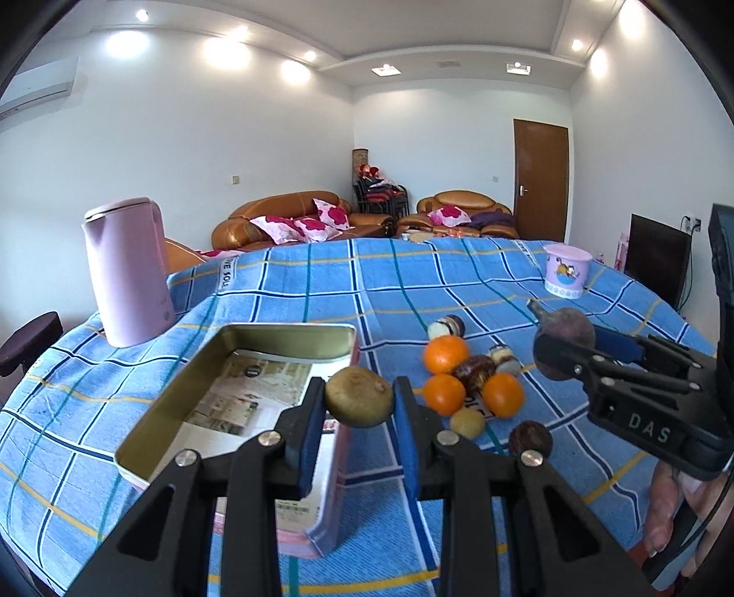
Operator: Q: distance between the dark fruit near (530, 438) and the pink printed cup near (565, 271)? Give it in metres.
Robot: roughly 0.385 metres
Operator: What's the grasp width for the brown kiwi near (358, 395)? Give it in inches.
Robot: roughly 1.1 inches
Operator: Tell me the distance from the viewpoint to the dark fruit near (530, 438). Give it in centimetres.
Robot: roughly 15.9 centimetres
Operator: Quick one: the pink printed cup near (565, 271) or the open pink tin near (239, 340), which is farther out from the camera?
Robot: the pink printed cup
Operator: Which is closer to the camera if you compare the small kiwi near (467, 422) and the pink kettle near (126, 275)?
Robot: the small kiwi
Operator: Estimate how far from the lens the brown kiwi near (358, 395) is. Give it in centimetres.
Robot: roughly 10.4 centimetres
